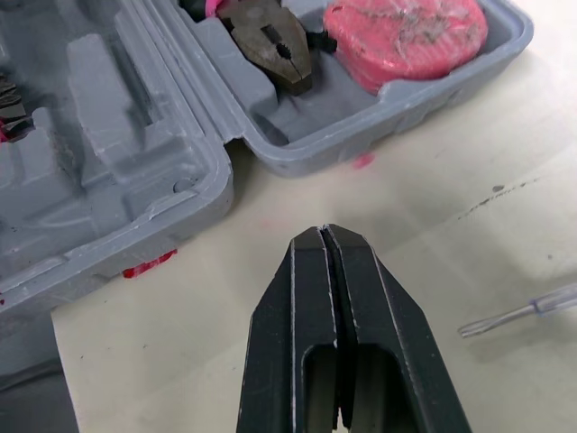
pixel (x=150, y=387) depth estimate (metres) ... 0.106
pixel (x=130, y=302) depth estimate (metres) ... 0.117
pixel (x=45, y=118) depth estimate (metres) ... 0.140
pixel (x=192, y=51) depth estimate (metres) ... 0.142
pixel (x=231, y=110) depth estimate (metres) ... 0.127
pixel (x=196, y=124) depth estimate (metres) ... 0.123
